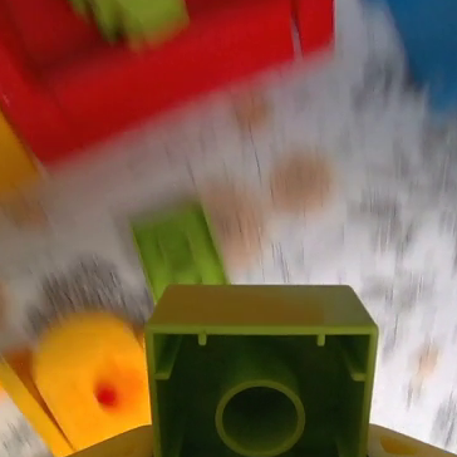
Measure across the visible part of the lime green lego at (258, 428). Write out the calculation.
Physical size: about 3.0 cm
Edge pixels: (153, 428), (368, 428)
Apparent size = 368 - 153 = 215 px
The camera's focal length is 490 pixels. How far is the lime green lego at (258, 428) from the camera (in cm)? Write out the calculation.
Depth = focal length * physical size / apparent size = 490 * 3.0 / 215 = 6.8 cm
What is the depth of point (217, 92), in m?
0.183
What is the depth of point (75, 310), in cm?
20.3
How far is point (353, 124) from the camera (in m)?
0.220
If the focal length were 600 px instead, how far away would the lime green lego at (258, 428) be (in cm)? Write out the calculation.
Depth = focal length * physical size / apparent size = 600 * 3.0 / 215 = 8.4 cm
